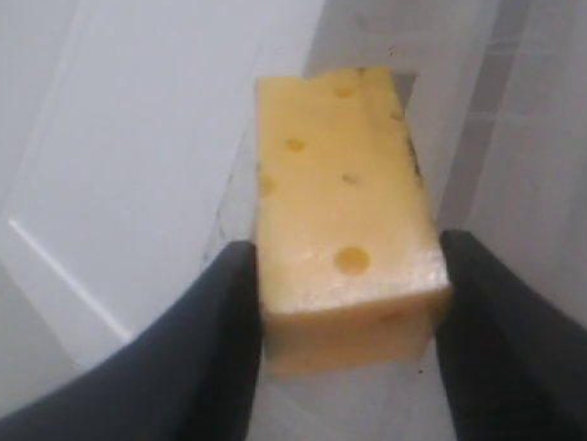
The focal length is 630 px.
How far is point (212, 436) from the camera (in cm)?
7.5
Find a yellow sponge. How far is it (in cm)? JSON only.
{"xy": [342, 217], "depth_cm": 11.1}
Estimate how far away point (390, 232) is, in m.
0.108
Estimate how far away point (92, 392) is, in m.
0.067
